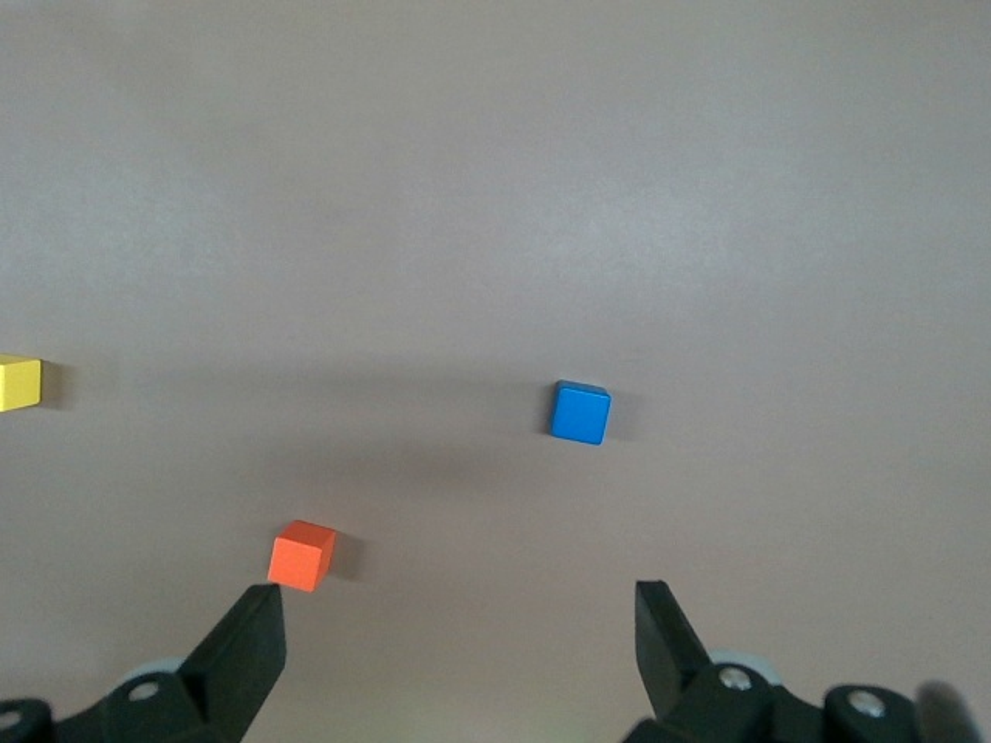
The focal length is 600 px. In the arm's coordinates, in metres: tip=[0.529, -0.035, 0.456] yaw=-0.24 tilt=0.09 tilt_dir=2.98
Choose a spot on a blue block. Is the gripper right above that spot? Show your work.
Blue block: at (579, 418)
Going straight down, the gripper lands at: (523, 376)
Gap right in the picture ~ 0.056 m
Gap up in the picture ~ -0.035 m
Picture right, in the arm's axes = (cos(yaw), sin(yaw)) = (cos(-0.24), sin(-0.24)) = (0.971, -0.238)
Picture up, in the arm's axes = (-sin(yaw), cos(yaw)) = (0.238, 0.971)
Move = gap right * picture right + gap up * picture up = 0.056 * (0.971, -0.238) + (-0.035) * (0.238, 0.971) = (0.046, -0.047) m
Target = tip + move = (0.529, -0.035) + (0.046, -0.047) = (0.575, -0.082) m
Length of the move = sqrt(0.046**2 + (-0.047)**2) = 0.066 m
Lined up (within 0.02 m)? 0.066 >= 0.02, so no
